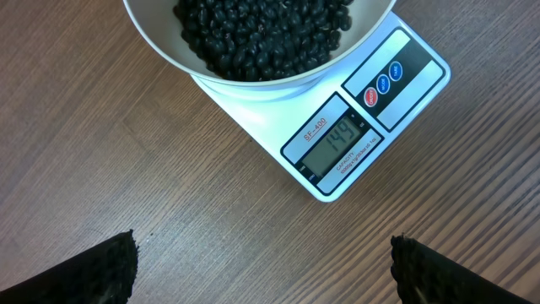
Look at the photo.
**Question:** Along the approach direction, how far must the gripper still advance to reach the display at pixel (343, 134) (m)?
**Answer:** The display at pixel (343, 134): 0.136 metres.

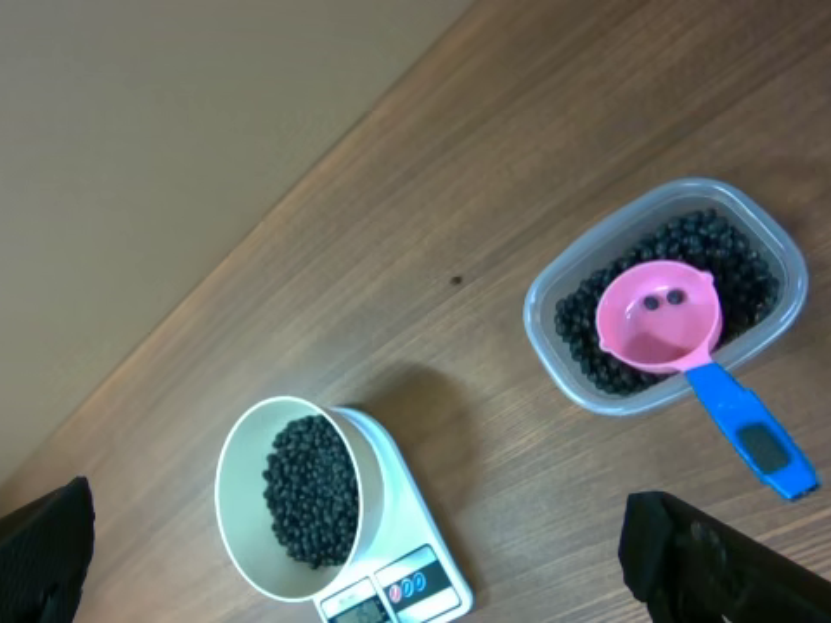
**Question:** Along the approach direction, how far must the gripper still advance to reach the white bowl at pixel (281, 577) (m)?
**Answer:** The white bowl at pixel (281, 577): 0.276 metres.

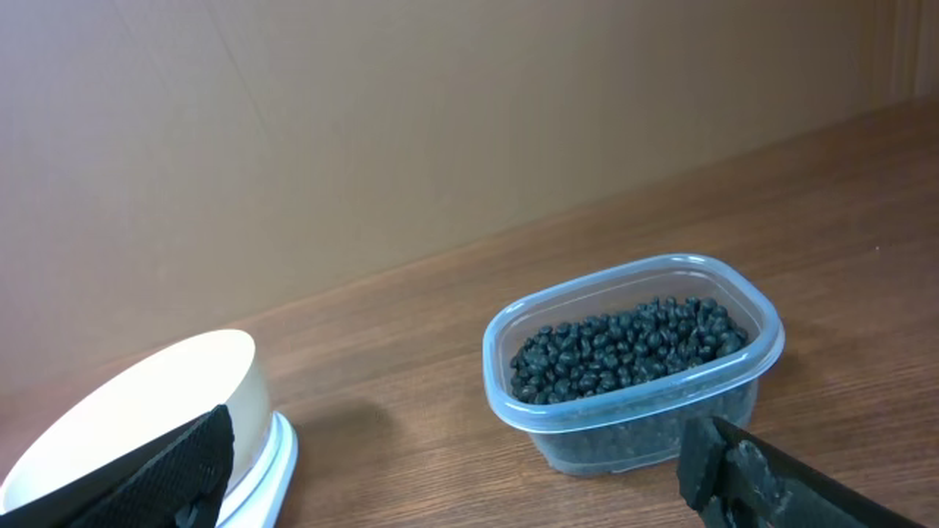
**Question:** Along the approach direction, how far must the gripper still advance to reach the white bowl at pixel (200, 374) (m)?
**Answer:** The white bowl at pixel (200, 374): 0.251 metres.

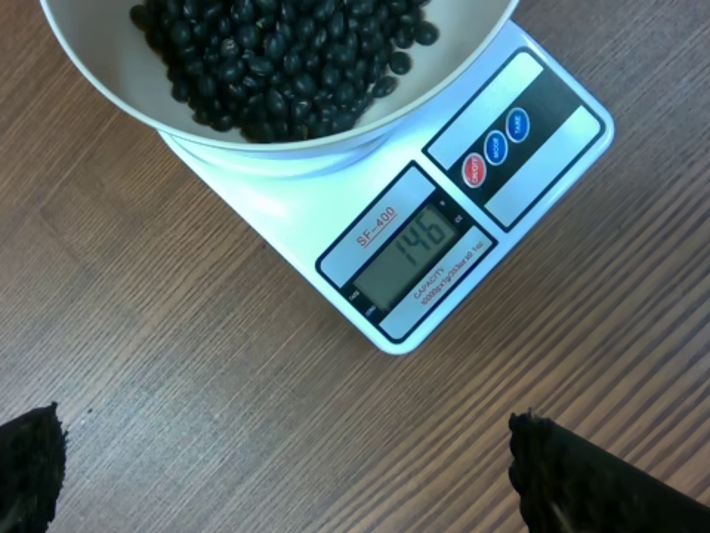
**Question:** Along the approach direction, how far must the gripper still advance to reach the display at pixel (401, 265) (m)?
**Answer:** The display at pixel (401, 265): 0.130 metres.

